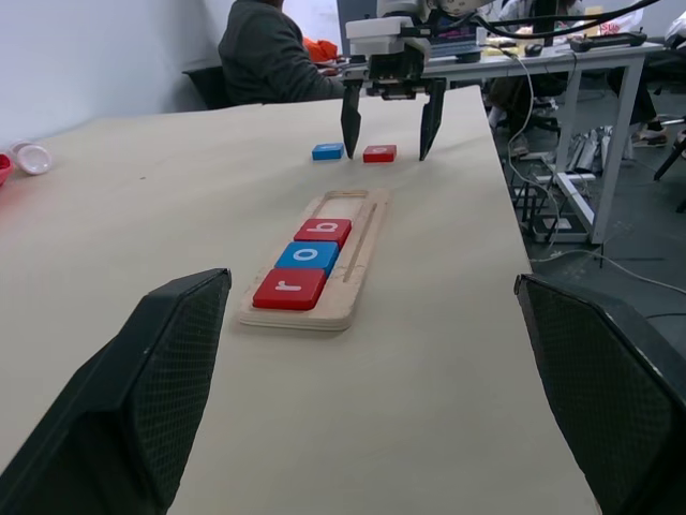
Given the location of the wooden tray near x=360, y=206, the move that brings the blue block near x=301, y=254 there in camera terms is 1.4 inches to the right, 1.4 inches up and 2.5 inches forward.
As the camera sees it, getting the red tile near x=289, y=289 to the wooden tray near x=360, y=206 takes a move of 1.5 inches to the right, 2.0 inches up and 3.7 inches forward.
